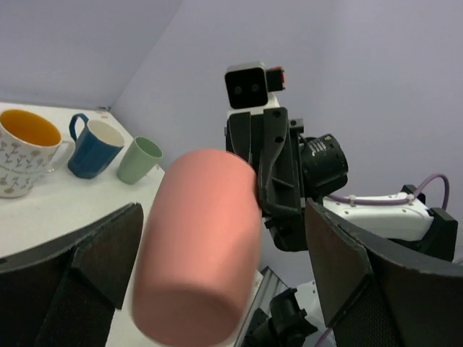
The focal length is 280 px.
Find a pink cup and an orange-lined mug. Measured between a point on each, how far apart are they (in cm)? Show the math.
Pink cup: at (200, 254), depth ≈ 13.5 cm
Orange-lined mug: at (18, 128), depth ≈ 44.2 cm
Gap across the image ≈ 34.7 cm
Depth gap = 44.2 − 13.5 = 30.7 cm
Total distance = √(gap across the image² + depth gap²) = √(34.7² + 30.7²) = 46.3 cm
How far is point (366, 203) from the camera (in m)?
0.42
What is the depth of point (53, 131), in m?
0.46
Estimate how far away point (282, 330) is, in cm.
50.2
